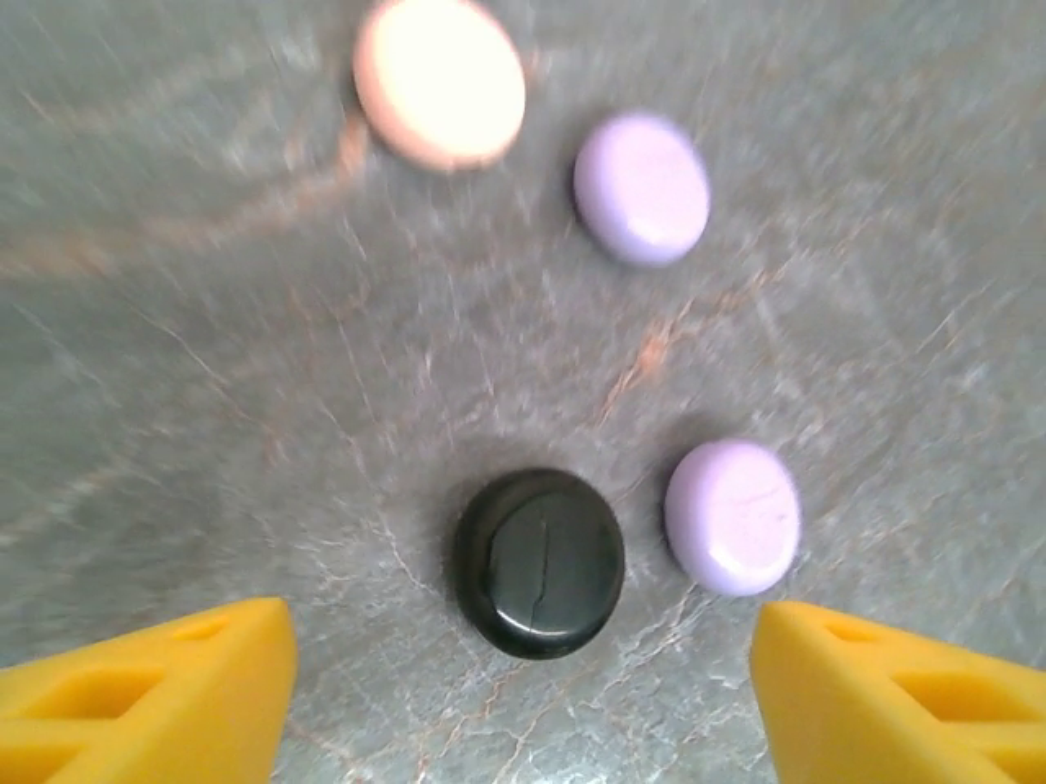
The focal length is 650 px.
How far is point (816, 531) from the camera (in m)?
0.241
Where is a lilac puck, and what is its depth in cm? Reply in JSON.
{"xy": [731, 502], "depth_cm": 19.5}
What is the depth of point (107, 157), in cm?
14.7
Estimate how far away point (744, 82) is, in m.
0.268
